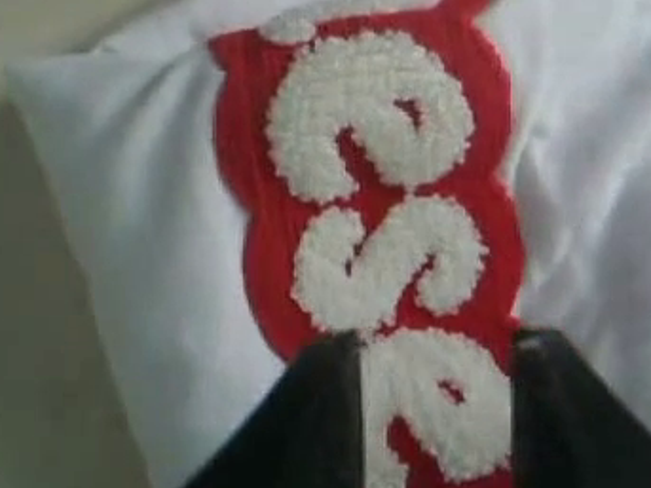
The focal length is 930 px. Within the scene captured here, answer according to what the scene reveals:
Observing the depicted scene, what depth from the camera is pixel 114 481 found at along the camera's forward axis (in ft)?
0.79

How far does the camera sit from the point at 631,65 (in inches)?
10.06

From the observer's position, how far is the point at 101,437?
242mm

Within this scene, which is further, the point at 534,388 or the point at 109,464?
the point at 109,464

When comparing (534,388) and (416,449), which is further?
(416,449)

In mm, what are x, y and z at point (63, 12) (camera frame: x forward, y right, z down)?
(253, -69, -62)

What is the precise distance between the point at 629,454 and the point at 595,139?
17.9 cm

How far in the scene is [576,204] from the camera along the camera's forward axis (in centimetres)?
24.8

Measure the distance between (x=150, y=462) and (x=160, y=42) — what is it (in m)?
0.11

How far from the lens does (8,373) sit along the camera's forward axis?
0.24 m

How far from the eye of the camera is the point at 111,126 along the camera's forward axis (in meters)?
0.23

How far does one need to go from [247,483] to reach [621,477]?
33 millimetres

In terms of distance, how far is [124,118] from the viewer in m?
0.23

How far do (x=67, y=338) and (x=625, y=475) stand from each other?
18.5 centimetres

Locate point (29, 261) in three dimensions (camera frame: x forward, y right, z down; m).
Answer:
(0.245, -0.073, 0.004)

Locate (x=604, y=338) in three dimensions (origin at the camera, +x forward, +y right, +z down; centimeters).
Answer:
(24.8, 7.5, 2.6)

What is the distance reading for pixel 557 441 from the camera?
4.16 inches

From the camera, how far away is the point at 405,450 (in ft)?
0.73

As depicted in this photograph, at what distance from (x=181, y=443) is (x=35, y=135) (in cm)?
8.6

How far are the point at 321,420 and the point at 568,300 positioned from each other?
0.16 meters
